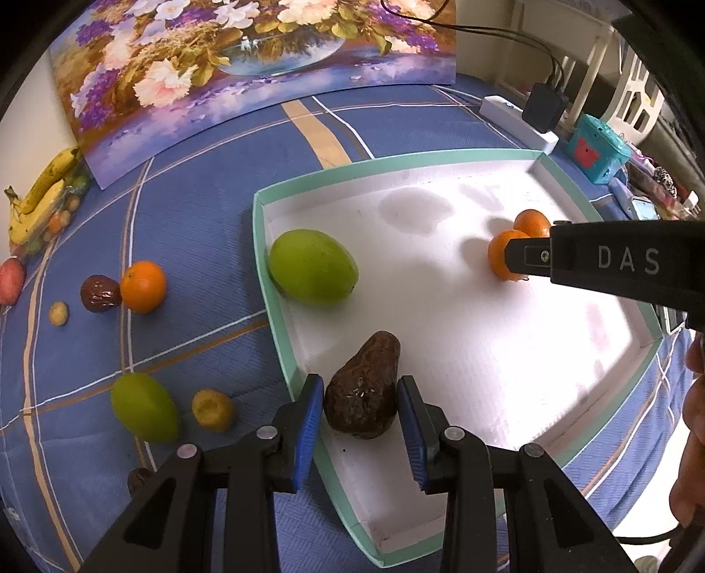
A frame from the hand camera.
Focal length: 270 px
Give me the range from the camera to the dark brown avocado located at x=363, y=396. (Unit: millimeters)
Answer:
Looks like 109 mm.
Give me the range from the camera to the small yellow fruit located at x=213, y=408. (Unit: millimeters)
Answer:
Looks like 117 mm.
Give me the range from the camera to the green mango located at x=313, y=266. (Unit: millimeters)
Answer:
Looks like 132 mm.
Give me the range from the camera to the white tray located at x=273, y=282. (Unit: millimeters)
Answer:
Looks like 143 mm.
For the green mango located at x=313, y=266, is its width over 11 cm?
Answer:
no
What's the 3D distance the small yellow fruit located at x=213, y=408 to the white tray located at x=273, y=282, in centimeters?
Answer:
Roughly 7.5 cm in a straight line.
